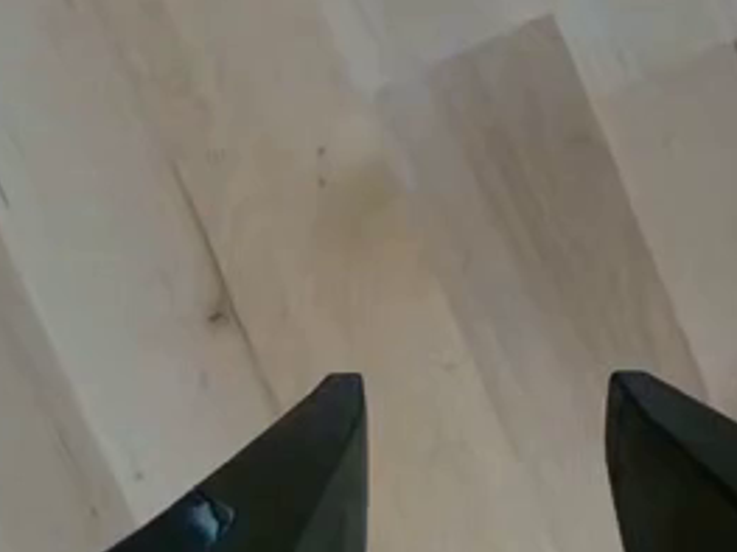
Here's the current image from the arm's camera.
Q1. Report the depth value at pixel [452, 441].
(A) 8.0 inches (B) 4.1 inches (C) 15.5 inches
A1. A

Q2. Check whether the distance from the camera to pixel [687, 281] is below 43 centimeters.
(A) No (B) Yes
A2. B

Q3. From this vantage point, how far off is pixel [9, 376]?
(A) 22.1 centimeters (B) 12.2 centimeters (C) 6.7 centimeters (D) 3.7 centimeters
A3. A

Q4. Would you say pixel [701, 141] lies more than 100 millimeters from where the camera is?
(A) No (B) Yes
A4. B

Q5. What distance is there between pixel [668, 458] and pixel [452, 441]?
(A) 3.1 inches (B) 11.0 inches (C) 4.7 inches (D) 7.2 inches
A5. C

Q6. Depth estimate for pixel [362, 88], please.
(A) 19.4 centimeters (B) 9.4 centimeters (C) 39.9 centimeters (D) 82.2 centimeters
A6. A

